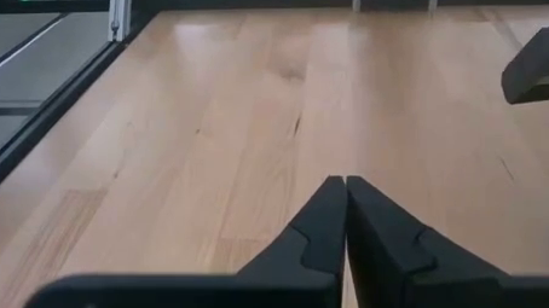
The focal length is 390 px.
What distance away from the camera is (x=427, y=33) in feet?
1.542

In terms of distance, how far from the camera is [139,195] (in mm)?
299

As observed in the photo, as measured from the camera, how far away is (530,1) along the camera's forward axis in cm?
51.4

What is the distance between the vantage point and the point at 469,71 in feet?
1.287

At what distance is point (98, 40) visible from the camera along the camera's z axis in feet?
1.890

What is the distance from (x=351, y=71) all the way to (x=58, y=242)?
301 millimetres

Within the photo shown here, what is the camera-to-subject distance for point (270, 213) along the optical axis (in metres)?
0.273

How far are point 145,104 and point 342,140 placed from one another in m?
0.200

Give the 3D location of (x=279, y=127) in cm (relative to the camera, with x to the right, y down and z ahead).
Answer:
(0.6, -2.4, 34.6)

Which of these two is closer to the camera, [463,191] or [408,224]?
[408,224]

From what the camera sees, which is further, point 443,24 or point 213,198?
point 443,24

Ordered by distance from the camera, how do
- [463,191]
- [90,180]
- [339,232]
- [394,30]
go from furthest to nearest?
[394,30], [90,180], [463,191], [339,232]

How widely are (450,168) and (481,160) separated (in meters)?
0.028

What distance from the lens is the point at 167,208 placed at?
28.6 centimetres

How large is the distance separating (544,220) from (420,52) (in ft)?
0.816

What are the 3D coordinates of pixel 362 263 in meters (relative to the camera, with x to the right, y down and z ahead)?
(0.019, 0.024, 0.085)

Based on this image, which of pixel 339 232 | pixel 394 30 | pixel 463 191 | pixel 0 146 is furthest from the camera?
pixel 394 30

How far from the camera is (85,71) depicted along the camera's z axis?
0.449 meters

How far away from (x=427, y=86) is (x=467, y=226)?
17.6 cm

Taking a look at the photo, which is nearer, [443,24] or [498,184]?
[498,184]

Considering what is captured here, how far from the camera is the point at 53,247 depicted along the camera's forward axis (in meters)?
0.269

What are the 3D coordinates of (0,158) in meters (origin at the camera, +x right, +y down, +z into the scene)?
(-0.224, 0.003, 0.338)

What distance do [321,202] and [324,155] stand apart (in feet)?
0.756
